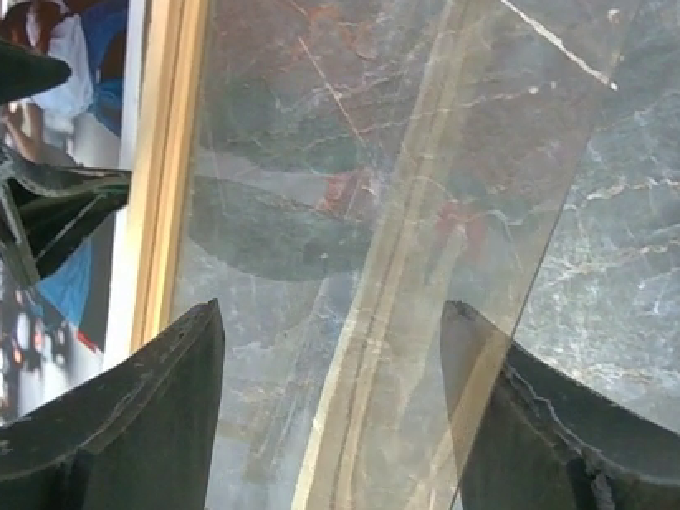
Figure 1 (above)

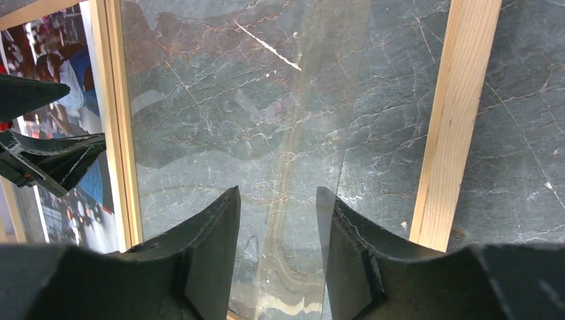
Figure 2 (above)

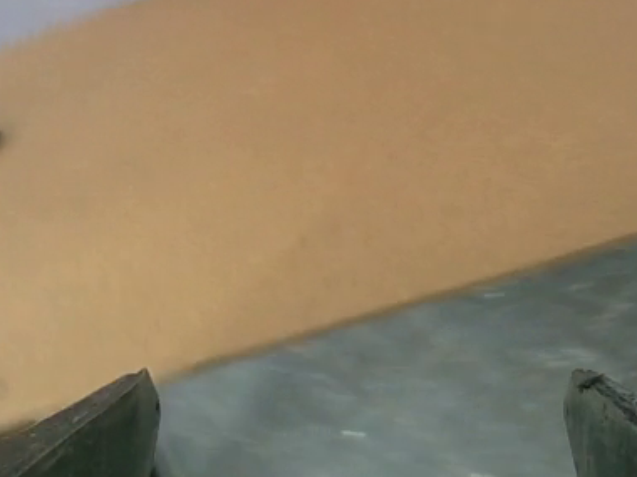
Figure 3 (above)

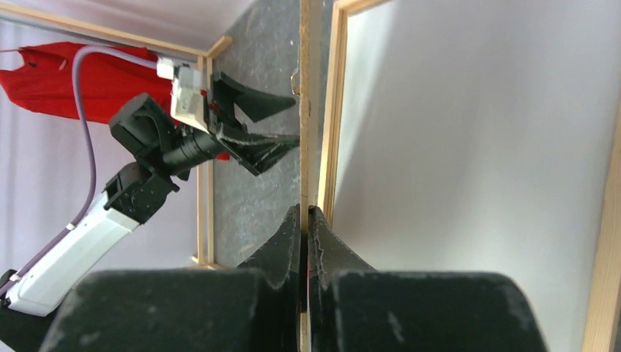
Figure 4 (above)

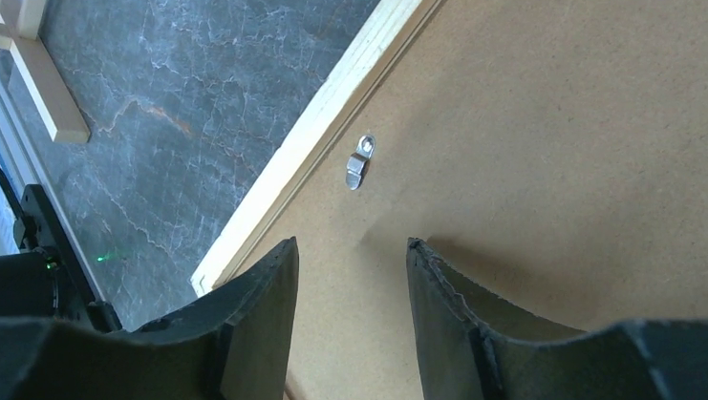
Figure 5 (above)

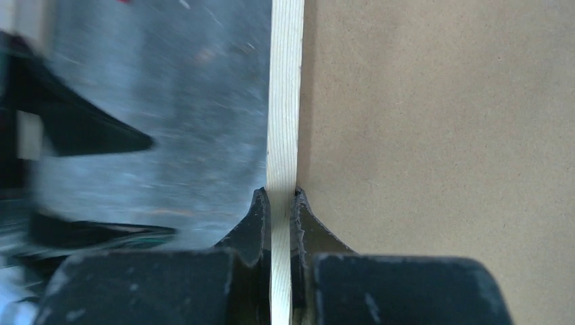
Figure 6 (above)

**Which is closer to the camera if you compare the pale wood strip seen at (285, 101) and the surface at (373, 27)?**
Pretty sure it's the pale wood strip seen at (285, 101).

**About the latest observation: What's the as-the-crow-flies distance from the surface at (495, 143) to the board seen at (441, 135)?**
Roughly 34 mm in a straight line.

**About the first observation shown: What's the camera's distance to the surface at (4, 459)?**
It's about 71 mm away.

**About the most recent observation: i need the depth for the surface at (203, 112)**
The camera is 296 mm from the surface at (203, 112).

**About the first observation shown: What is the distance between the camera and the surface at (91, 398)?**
About 94 mm from the camera.

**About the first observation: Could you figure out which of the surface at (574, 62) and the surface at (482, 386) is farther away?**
The surface at (574, 62) is farther.

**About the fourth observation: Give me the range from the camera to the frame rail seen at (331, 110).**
It's 468 mm away.

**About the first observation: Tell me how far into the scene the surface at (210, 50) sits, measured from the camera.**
354 mm.

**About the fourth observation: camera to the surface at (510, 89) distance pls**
That's 288 mm.

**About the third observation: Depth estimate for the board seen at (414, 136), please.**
Around 214 mm.

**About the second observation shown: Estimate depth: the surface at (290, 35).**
Around 195 mm.

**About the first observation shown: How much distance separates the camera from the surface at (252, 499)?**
I'd say 350 mm.

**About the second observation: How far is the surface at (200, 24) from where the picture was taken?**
Close to 234 mm.

